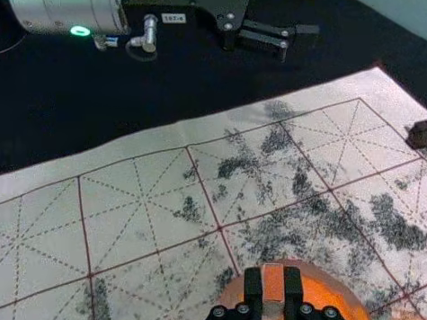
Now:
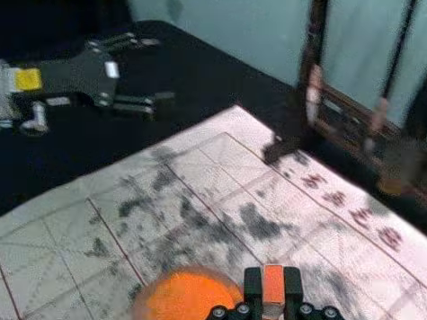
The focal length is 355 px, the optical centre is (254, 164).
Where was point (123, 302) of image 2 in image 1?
[208, 287]
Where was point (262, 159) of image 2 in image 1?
[406, 141]
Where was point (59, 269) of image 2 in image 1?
[142, 224]
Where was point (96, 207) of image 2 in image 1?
[193, 159]
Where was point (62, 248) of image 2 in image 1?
[149, 200]
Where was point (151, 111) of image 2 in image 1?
[286, 45]
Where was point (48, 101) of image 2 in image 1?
[162, 16]
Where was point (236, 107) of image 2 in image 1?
[377, 70]
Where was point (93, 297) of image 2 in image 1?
[174, 271]
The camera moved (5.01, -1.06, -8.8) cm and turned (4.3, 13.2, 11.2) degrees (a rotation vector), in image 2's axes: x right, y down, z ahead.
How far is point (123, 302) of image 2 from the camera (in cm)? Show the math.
Same point in image 1: (208, 287)
Lens distortion: small
Corrected for the turn = (208, 287) rotated by (-4.3, -13.2, -11.2) degrees = (149, 341)
Disparity in y = 341 - 302 = 39 px
Pixels from centre = 341 - 164 = 177 px
Depth = (focal length · move down - pixels from centre · move ahead) / disparity = (355 · (-1.06) - 177 · (-8.8)) / 39 = (-376.3 - (-1557.6)) / 39 = 1181.3 / 39 = 30.3 cm
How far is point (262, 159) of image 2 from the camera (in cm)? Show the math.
Same point in image 1: (406, 141)
Lens distortion: small
Corrected for the turn = (406, 141) rotated by (-4.3, -13.2, -11.2) degrees = (312, 149)
Disparity in x = 312 - 262 = 50 px
Pixels from centre = 312 - 254 = 58 px
Depth = (focal length · move right - pixels from centre · move ahead) / disparity = (355 · 5.01 - 58 · (-8.8)) / 50 = (1778.55 - (-510.4)) / 50 = 2288.95 / 50 = 45.8 cm
